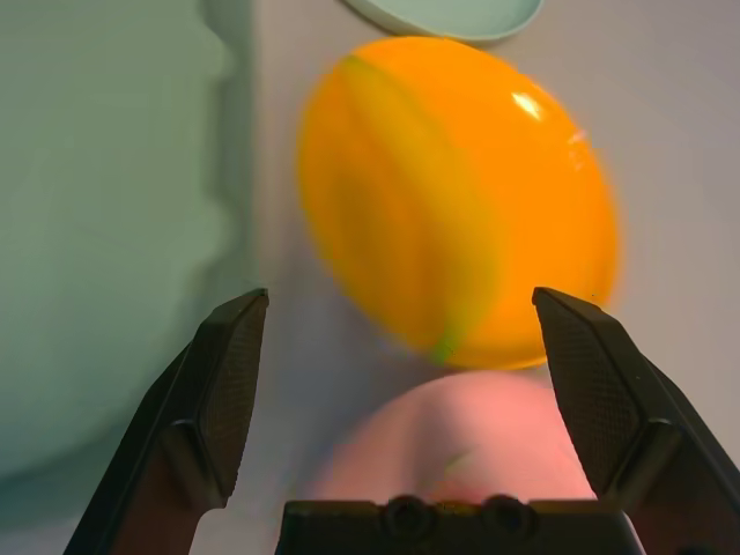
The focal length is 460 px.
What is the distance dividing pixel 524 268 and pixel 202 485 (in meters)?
0.22

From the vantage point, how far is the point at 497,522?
6.1 cm

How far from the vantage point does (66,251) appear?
189mm

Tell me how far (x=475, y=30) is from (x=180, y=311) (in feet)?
0.88

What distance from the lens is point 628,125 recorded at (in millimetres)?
345

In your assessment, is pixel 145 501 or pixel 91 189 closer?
pixel 145 501

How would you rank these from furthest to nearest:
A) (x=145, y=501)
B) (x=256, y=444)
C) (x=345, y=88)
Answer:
1. (x=345, y=88)
2. (x=256, y=444)
3. (x=145, y=501)

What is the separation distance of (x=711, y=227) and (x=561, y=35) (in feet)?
0.61

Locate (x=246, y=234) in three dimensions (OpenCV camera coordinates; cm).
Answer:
(-5.7, -2.1, 22.0)

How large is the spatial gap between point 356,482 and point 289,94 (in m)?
0.20

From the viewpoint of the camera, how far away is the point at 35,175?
0.633 feet

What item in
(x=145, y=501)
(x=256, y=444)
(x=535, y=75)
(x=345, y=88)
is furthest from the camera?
(x=535, y=75)

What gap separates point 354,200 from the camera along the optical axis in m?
0.24

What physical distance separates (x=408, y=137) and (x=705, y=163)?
0.899 feet

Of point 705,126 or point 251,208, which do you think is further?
point 705,126

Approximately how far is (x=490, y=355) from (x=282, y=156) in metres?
0.15

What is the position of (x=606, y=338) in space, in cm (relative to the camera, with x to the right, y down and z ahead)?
(5.0, 1.3, 9.3)

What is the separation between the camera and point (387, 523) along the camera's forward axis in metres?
0.06

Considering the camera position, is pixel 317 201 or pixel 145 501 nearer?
pixel 145 501

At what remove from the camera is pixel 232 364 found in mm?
101

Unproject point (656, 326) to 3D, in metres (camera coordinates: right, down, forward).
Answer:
(0.184, 0.031, 0.284)

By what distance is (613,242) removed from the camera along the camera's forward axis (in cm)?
28.8

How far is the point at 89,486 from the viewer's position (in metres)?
0.17
